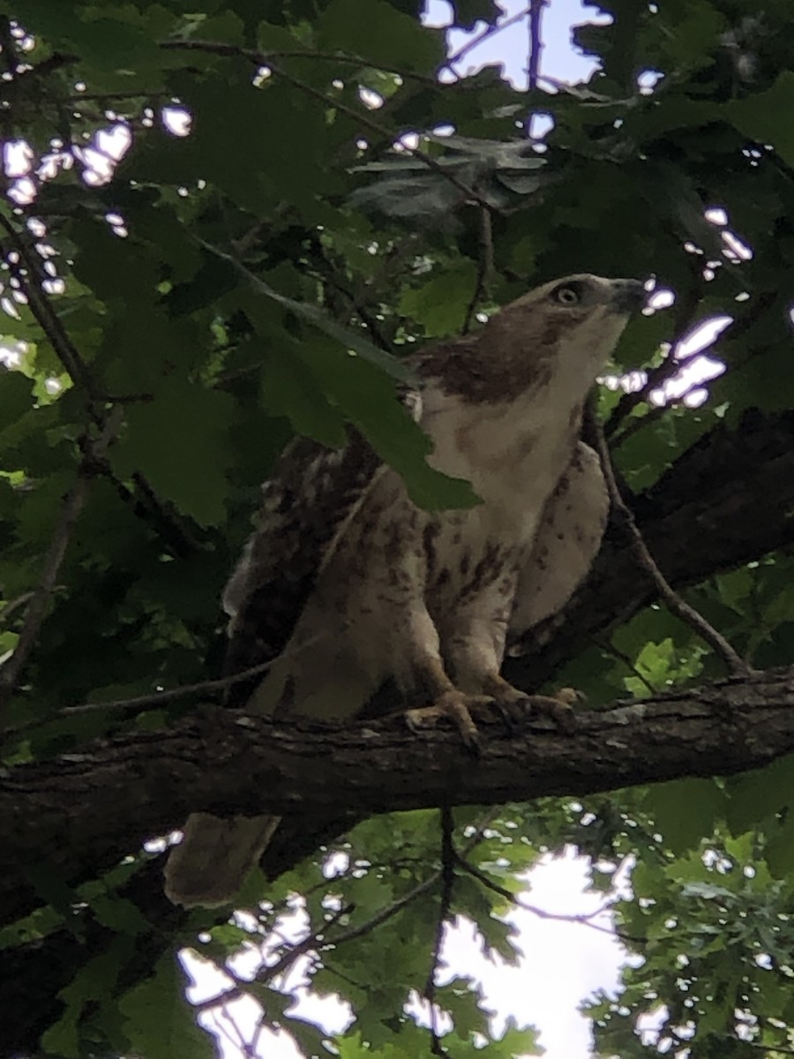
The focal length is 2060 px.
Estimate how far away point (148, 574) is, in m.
1.26
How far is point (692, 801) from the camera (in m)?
1.33
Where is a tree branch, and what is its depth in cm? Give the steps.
Pixel: (657, 574)
Edge pixels: (594, 424), (737, 673)
Size in pixels = sqrt((737 - 594)^2 + (673 - 424)^2) = 287 px
True size: about 17.4 cm
Distance = focal length * true size / size in pixels = 2060 * 17.4 / 287 = 124.9 cm
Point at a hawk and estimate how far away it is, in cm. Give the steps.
Pixel: (415, 562)
Edge pixels: (169, 897), (623, 282)
Size in pixels = sqrt((623 - 169)^2 + (897 - 282)^2) = 764 px
True size: about 50.2 cm
Distance = focal length * true size / size in pixels = 2060 * 50.2 / 764 = 135.4 cm
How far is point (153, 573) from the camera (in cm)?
126.2
